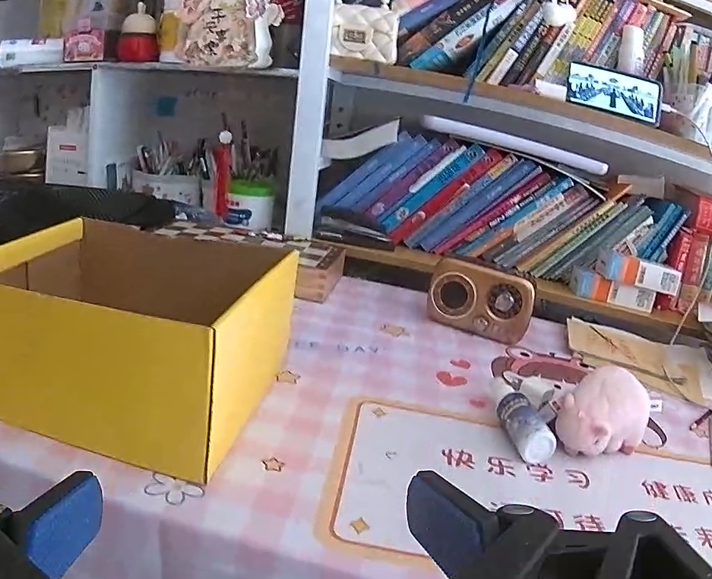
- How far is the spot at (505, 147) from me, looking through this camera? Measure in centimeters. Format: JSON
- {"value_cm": 88.9}
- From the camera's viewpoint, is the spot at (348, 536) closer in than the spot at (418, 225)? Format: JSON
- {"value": true}
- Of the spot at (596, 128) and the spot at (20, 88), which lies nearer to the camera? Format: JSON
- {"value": "spot at (596, 128)"}
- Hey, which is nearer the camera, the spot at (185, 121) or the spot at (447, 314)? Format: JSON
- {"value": "spot at (447, 314)"}
